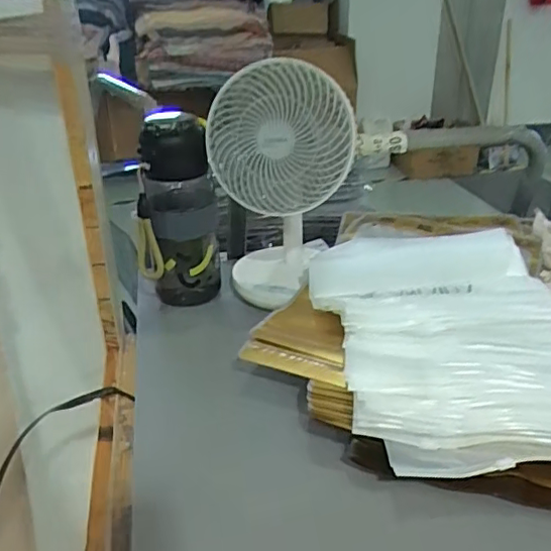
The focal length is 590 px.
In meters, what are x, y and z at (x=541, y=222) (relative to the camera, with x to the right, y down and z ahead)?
(0.357, -0.071, 0.787)

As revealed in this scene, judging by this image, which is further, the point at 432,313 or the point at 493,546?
the point at 432,313

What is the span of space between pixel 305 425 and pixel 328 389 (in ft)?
0.132

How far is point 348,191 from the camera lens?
3.712ft

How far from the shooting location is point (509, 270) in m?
0.662

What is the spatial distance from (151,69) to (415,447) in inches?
102.19

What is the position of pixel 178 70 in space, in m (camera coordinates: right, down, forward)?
(-0.435, -0.917, 2.617)

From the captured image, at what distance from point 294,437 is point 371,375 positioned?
0.097 metres

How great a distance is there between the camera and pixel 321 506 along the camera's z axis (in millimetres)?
466

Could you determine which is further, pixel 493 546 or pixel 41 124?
pixel 41 124

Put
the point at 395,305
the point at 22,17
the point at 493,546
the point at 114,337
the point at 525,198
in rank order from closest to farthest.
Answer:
the point at 493,546, the point at 22,17, the point at 395,305, the point at 114,337, the point at 525,198

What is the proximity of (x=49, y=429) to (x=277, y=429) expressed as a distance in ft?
1.114

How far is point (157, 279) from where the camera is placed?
68.6 cm

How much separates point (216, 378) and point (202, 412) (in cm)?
4.0

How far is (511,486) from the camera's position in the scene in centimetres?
43.4

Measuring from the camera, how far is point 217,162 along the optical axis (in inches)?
25.44

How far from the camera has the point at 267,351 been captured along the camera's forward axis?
55.9 centimetres

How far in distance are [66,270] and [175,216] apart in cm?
13.2

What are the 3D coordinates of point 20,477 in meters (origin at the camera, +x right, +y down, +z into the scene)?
(-0.249, 0.198, 0.573)

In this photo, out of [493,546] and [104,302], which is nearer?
[493,546]

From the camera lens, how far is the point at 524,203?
3.018ft

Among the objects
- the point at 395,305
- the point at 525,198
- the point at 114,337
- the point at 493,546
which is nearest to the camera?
the point at 493,546

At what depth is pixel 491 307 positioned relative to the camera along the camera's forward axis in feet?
1.854
